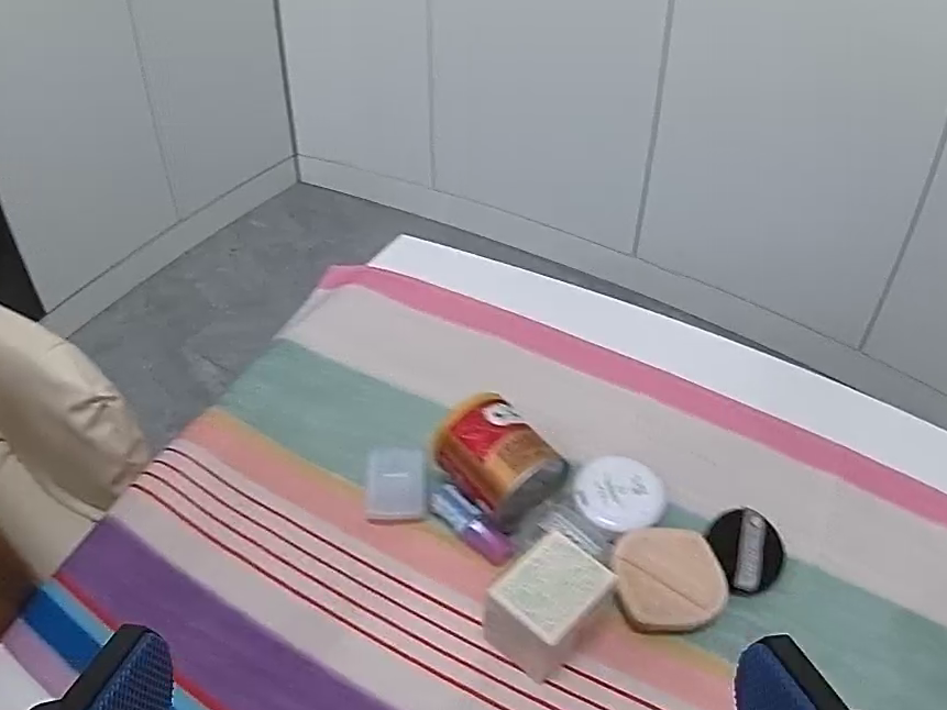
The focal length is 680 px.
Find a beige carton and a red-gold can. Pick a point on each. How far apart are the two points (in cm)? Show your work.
Beige carton: at (549, 603), depth ≈ 31.0 cm
Red-gold can: at (499, 458), depth ≈ 36.8 cm
Difference in the image plane ≈ 7.0 cm
Depth difference = 36.8 − 31.0 = 5.8 cm
Total distance = √(difference in the image plane² + depth difference²) = √(7.0² + 5.8²) = 9.1 cm
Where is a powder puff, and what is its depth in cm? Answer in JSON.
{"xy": [670, 592], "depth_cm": 34.8}
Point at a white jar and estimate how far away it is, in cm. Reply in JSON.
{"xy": [620, 494], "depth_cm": 39.4}
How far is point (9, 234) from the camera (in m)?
1.03
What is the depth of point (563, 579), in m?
0.32
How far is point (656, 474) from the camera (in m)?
0.42
